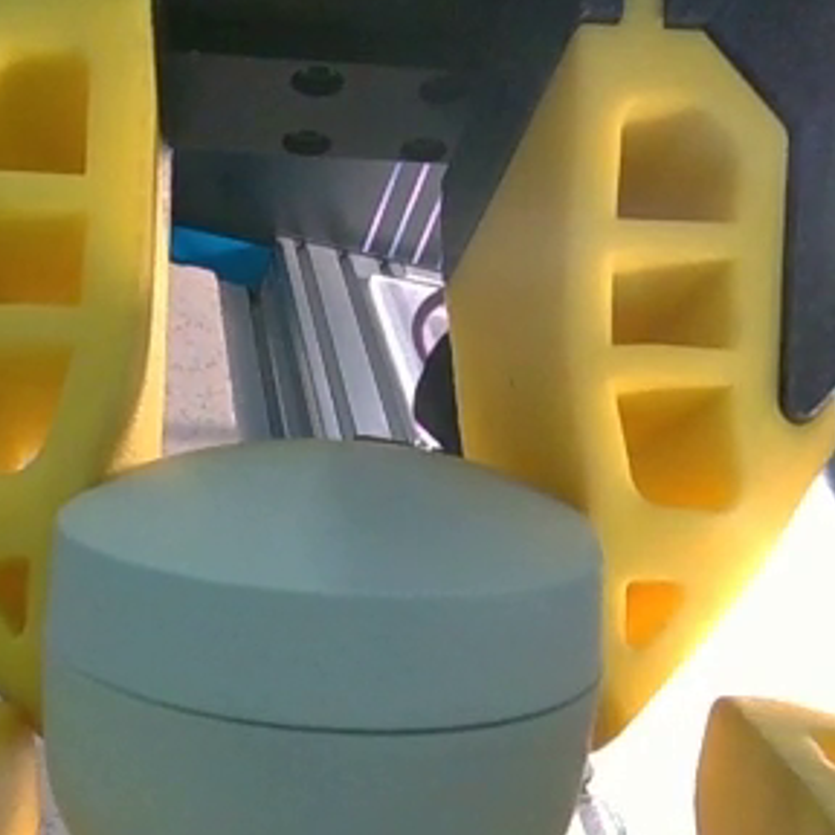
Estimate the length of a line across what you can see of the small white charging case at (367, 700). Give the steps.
Real size ≈ 3.8 cm
Endpoints: (44, 700), (595, 700)
Size in pixels = 595 - 44 = 551 px
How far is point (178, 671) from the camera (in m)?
0.068
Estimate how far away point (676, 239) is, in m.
0.096
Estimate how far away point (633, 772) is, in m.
0.454
